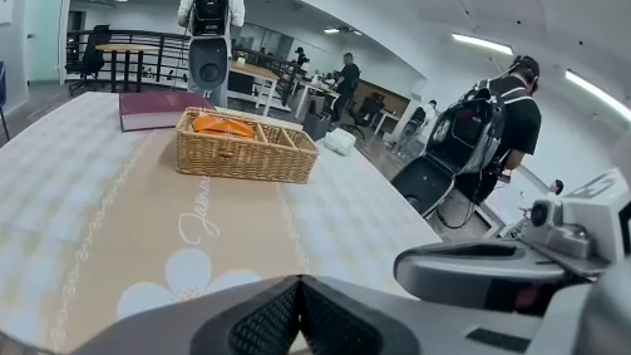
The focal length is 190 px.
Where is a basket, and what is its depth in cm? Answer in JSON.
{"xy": [247, 146], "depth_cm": 35.9}
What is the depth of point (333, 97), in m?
3.468
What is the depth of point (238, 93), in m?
3.504
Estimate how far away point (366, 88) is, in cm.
468.4
